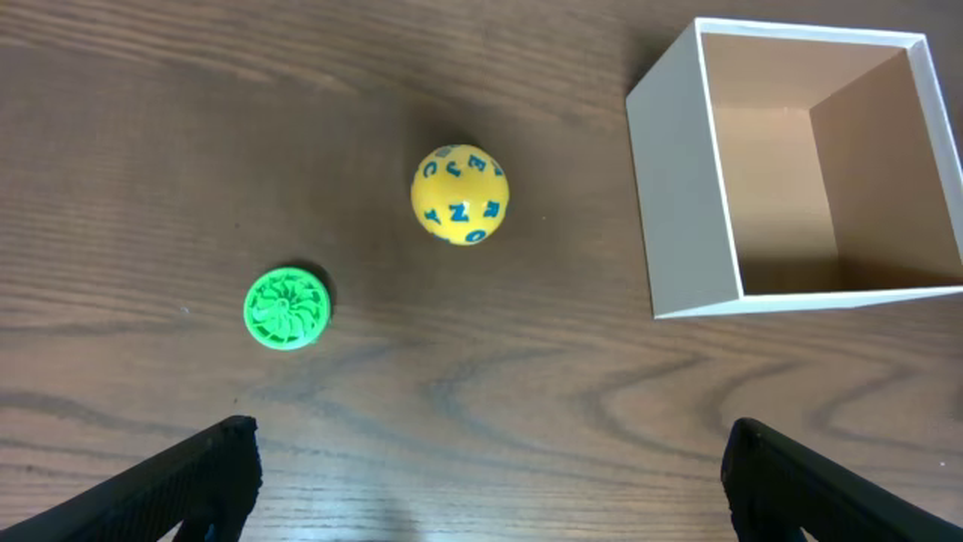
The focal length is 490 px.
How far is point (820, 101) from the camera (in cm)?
42.0
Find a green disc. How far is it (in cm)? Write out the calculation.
Position in the image: (289, 301)
Edge pixels: (244, 309), (330, 309)
Apparent span = 330 − 244 = 86 px
Physical span ≈ 5.2 cm
Depth = focal length × physical span ÷ apparent span = 490 × 5.2 ÷ 86 = 29.6 cm
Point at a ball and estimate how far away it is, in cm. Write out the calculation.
Position in the image: (459, 187)
Edge pixels: (459, 145), (459, 244)
Apparent span = 244 − 145 = 99 px
Physical span ≈ 6.3 cm
Depth = focal length × physical span ÷ apparent span = 490 × 6.3 ÷ 99 = 31.2 cm
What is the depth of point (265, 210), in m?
0.338
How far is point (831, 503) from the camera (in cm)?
6.4
